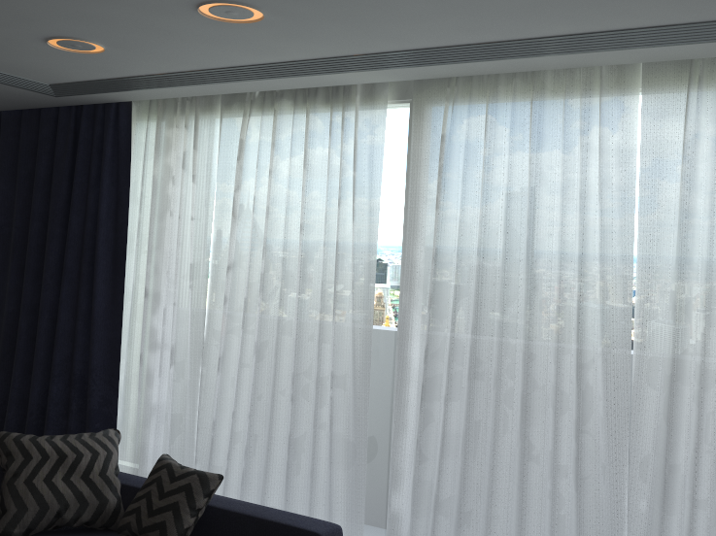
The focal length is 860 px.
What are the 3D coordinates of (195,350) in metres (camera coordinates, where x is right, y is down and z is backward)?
(-0.92, 0.46, -4.96)

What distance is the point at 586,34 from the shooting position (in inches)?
125

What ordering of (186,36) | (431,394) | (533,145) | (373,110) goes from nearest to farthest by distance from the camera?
(186,36)
(533,145)
(431,394)
(373,110)

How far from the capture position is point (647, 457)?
3597 mm

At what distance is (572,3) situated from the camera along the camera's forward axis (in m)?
2.85

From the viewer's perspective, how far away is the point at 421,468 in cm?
408

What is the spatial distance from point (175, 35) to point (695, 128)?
220 cm

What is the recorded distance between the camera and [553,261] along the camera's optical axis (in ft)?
12.6

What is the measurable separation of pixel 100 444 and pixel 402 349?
1546mm

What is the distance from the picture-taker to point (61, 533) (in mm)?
4088

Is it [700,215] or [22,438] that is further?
[22,438]

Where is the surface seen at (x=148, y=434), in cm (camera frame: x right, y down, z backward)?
(-123, 97, -514)

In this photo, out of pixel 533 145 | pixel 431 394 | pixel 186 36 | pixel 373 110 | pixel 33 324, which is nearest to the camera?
pixel 186 36

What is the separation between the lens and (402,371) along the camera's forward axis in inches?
165

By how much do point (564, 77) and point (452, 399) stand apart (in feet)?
5.14

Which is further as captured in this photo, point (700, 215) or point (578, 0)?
point (700, 215)

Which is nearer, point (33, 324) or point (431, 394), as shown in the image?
point (431, 394)

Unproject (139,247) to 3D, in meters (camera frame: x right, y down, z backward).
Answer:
(-1.32, -0.13, -5.22)

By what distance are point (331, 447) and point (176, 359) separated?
45.3 inches

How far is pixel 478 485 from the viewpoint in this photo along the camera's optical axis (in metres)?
3.98

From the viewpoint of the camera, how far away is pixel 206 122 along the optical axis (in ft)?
16.4

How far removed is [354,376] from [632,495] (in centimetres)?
145

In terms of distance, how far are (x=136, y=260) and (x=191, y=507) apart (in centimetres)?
180
